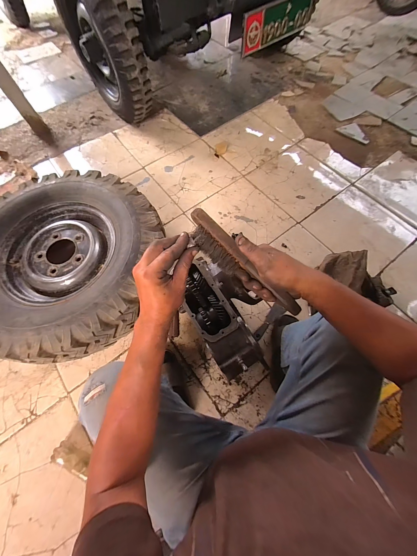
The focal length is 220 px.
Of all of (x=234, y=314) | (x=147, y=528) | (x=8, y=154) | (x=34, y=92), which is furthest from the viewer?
(x=34, y=92)

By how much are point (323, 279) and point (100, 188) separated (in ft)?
2.983

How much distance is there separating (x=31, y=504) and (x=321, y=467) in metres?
0.919

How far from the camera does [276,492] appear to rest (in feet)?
0.821

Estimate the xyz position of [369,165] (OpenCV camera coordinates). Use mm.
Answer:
(866, -608, 1170)

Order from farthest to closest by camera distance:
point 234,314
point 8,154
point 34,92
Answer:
point 34,92 → point 8,154 → point 234,314

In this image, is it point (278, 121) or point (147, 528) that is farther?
point (278, 121)

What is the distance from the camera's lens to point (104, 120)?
140.2cm

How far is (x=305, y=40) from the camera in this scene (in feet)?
5.616

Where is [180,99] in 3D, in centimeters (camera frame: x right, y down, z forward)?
(-18.8, -121.2, 147.9)

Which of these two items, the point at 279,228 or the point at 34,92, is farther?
the point at 34,92

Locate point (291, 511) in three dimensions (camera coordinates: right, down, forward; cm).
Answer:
(8.6, 24.1, 22.4)

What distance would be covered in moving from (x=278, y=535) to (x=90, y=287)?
747mm

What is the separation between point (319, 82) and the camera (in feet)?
4.914

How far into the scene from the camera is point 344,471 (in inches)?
10.30

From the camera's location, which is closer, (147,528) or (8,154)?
(147,528)

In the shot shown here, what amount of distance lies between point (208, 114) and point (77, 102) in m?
0.907

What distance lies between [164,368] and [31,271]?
1.990 feet

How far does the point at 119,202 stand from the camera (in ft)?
2.807

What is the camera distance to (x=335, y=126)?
4.336ft

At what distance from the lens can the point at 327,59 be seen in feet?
5.220

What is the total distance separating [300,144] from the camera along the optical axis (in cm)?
126.6

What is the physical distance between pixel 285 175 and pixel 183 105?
88.1cm
